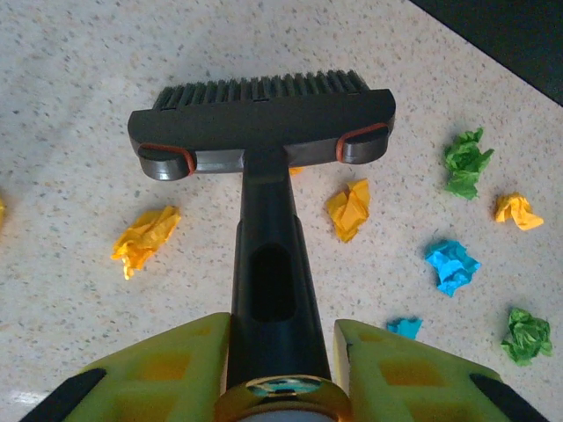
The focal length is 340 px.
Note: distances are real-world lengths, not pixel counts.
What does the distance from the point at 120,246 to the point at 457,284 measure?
0.293 meters

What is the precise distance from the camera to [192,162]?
15.3 centimetres

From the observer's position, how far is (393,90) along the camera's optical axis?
304 mm

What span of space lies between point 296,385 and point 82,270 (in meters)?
0.232

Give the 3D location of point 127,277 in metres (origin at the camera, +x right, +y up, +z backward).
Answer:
(-0.107, -0.047, -0.239)

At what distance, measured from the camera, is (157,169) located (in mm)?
150

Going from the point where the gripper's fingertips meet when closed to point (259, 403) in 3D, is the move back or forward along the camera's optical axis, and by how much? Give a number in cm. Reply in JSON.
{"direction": "back", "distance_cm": 2.5}

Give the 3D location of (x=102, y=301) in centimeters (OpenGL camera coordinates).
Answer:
(-13.3, -6.7, -25.3)

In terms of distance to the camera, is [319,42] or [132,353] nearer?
[132,353]

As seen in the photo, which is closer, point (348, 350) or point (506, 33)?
point (348, 350)

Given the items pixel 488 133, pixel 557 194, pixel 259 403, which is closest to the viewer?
pixel 259 403

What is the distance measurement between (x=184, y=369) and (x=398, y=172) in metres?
0.282

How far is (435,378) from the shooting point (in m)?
0.063

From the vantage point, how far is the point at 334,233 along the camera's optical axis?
0.985ft

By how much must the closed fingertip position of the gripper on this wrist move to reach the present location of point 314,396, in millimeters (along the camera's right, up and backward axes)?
(5, -3, 25)

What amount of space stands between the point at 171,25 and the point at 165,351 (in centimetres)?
25.0

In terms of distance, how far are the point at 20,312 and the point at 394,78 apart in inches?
13.69

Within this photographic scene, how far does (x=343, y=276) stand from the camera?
0.307 m

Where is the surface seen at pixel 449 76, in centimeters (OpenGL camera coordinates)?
(15.8, 12.6, -31.9)

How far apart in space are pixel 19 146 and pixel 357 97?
0.736ft

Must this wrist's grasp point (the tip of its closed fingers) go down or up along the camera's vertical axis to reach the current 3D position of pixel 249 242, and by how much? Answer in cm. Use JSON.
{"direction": "up", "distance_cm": 2.5}

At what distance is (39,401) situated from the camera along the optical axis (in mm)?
247

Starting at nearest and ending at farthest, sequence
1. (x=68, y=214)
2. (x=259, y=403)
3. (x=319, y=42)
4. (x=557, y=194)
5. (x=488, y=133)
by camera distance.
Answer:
(x=259, y=403), (x=68, y=214), (x=319, y=42), (x=488, y=133), (x=557, y=194)

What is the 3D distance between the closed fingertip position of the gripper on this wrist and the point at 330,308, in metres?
0.223

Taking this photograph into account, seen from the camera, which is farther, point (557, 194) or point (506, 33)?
point (557, 194)

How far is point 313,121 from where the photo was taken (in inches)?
6.11

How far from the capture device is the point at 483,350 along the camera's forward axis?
36.1 centimetres
